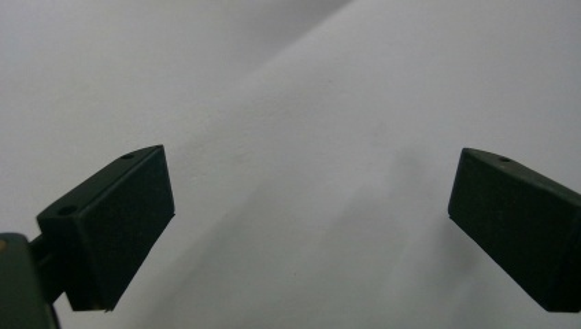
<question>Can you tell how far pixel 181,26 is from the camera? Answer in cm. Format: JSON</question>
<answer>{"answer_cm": 17.4}</answer>
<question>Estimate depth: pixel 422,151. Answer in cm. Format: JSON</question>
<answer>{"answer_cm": 12.6}</answer>
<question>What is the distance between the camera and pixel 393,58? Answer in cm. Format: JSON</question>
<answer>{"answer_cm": 14.8}</answer>
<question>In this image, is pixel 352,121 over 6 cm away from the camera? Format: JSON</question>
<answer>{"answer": true}</answer>
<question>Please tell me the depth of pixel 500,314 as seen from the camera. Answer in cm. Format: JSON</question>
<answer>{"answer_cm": 9.9}</answer>
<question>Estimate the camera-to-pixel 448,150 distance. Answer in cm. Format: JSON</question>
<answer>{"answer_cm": 12.5}</answer>
